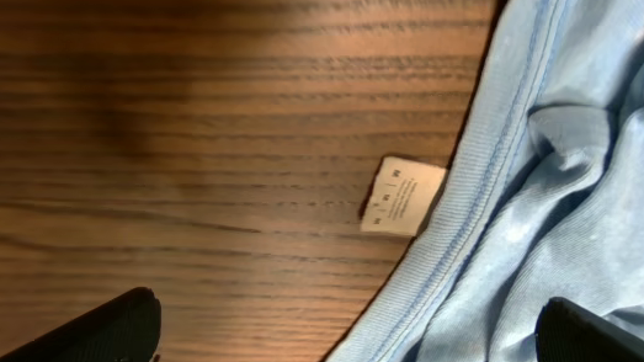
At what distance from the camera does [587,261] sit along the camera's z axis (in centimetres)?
13.4

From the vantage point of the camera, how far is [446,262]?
0.145 metres

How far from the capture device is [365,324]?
0.504ft

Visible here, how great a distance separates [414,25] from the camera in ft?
0.351

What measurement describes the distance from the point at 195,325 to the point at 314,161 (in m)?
0.073

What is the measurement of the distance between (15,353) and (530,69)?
135 millimetres

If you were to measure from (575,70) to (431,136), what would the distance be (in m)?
0.048

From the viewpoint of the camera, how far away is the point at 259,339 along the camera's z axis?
0.151 m

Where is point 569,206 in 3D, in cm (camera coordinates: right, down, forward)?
(8.4, 0.9, 12.9)

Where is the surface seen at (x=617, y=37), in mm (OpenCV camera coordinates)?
(88, -43, 110)

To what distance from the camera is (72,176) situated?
114mm

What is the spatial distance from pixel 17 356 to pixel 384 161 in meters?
0.095

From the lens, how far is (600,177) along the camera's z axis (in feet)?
0.395

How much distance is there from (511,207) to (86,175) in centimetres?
13.1

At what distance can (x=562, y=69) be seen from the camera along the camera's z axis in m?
0.116

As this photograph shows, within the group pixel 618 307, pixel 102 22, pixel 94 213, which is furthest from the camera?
pixel 618 307

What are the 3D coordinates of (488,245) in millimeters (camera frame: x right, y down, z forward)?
(60, 23, 140)

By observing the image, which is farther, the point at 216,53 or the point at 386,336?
the point at 386,336

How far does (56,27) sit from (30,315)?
0.091 meters

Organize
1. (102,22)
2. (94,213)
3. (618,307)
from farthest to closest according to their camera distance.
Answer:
(618,307) → (94,213) → (102,22)

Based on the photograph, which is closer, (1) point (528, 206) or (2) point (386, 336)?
(1) point (528, 206)

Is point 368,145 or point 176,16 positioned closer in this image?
point 176,16

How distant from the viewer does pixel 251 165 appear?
0.120 m
